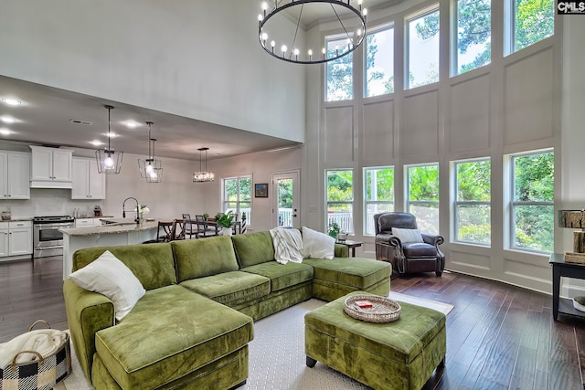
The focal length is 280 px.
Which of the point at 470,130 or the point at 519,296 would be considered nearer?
the point at 519,296

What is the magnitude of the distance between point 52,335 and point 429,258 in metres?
4.92

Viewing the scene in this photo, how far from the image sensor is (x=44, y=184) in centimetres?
667

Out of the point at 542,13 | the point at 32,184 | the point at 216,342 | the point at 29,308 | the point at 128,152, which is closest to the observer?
the point at 216,342

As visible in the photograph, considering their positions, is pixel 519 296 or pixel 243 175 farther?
pixel 243 175

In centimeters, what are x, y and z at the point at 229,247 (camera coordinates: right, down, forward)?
(-78, 66, 349)

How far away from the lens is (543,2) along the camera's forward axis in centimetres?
414

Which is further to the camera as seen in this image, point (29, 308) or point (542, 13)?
point (542, 13)

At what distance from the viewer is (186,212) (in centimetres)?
982

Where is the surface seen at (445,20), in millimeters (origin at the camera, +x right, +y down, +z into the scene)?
(2890, -3295, 5281)

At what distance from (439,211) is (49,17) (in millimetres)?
6490

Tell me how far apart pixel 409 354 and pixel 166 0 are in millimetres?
5375

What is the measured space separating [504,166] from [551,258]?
1.87 metres

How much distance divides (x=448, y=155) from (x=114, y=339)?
18.3ft

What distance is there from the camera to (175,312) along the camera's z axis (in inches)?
82.4

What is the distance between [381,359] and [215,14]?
561 centimetres

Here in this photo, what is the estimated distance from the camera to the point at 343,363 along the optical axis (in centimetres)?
203

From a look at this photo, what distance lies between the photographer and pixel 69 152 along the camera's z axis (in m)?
7.02

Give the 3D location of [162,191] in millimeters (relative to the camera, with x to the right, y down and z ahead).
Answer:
(-4313, -121, 9266)

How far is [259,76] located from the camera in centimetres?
571

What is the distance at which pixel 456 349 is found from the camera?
8.30ft

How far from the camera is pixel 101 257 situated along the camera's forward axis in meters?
2.43

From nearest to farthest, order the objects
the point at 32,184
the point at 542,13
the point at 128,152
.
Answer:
the point at 542,13
the point at 32,184
the point at 128,152
